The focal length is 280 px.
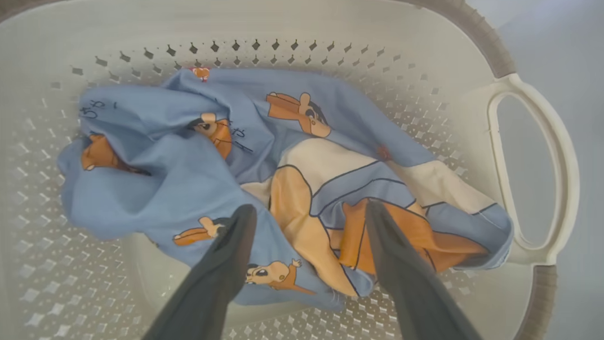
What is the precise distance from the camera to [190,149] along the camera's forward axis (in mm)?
146

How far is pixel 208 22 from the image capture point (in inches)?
5.61

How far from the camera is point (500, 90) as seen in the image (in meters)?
0.154

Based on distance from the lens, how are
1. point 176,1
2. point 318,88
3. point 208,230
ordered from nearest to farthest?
point 176,1, point 208,230, point 318,88

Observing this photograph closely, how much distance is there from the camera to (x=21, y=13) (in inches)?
4.23

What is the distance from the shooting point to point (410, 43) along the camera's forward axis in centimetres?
17.1

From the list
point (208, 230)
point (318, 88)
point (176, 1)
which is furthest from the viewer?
point (318, 88)

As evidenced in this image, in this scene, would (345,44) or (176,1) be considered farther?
(345,44)

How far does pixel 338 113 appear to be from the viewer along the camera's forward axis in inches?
7.35

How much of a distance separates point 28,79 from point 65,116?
2.8cm

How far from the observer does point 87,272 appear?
175 mm

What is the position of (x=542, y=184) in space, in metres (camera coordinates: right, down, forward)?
(0.132, 0.008, 0.145)

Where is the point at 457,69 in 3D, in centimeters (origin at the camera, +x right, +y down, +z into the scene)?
(9.7, -6.3, 16.7)

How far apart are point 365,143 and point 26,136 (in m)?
0.180

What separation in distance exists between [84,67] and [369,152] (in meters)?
0.163

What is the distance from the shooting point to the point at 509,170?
15.7 cm

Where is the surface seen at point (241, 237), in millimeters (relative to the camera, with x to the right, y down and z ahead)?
(-19, 21, 90)

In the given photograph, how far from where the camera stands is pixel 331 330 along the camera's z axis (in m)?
0.195

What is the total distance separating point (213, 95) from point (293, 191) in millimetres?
69

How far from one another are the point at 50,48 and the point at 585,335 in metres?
0.594

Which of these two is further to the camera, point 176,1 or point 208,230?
point 208,230

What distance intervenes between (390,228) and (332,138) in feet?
0.309
